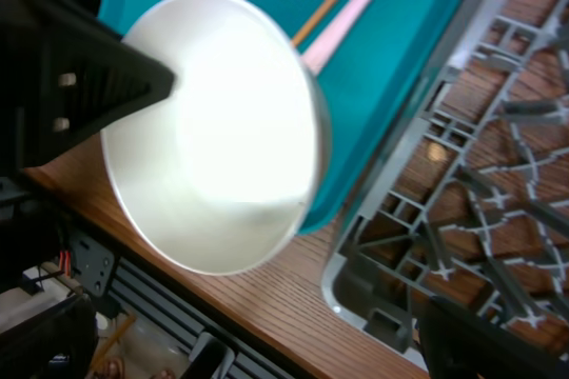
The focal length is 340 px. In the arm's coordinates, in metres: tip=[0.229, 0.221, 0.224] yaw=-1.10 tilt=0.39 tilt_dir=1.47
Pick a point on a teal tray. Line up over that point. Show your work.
Teal tray: pixel (367, 78)
Where the gripper would land: (341, 175)
Error right in the image ≈ 0.015 m
Error up in the image ≈ 0.082 m
Image right, in the arm's axes = (cos(yaw), sin(yaw)) = (cos(-1.10), sin(-1.10)) = (0.454, -0.891)
Image up, in the arm's axes = (-sin(yaw), cos(yaw)) = (0.891, 0.454)
Move = error right × image right + error up × image up = 0.015 × (0.454, -0.891) + 0.082 × (0.891, 0.454) = (0.080, 0.024) m
Target = tip + move = (0.229, 0.221) + (0.080, 0.024) = (0.309, 0.245) m
Distance to move = √(0.080² + 0.024²) = 0.084 m
Lined up already (within 0.02 m)? 0.084 ≥ 0.02, so no
